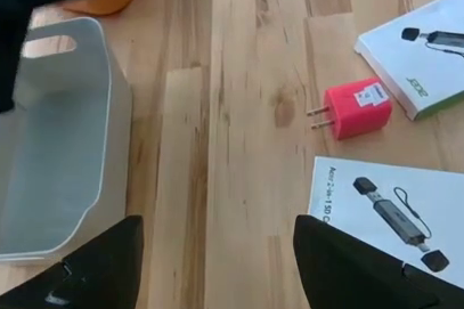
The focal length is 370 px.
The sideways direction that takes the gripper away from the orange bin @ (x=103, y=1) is right.
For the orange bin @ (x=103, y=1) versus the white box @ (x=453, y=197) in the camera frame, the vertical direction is up.
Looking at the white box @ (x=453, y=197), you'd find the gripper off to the left in this shot.
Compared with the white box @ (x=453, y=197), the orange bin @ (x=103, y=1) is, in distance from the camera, farther.
